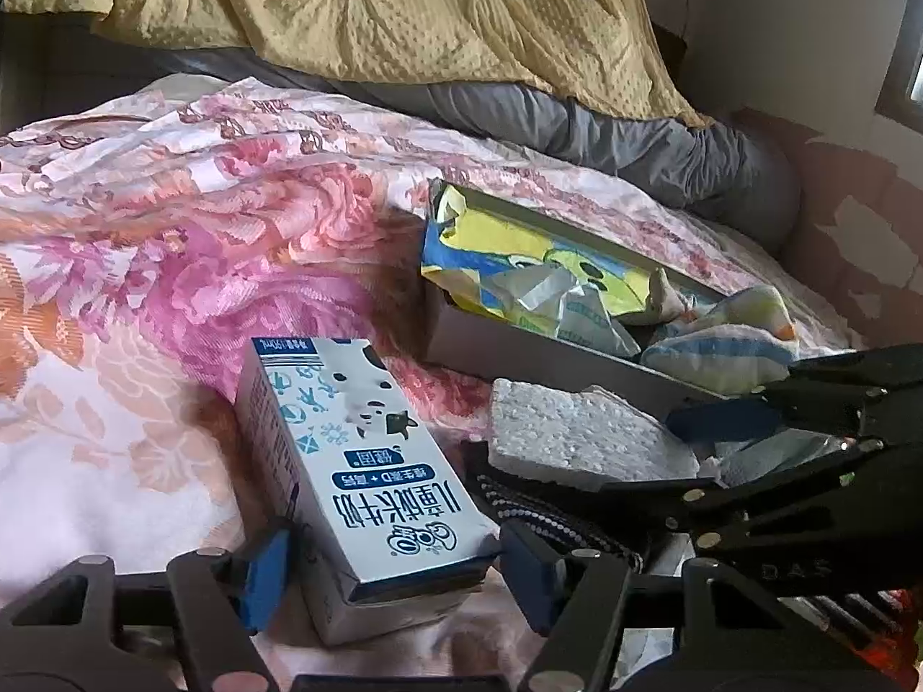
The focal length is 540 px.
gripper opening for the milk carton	6 centimetres
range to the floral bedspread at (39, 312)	15 centimetres
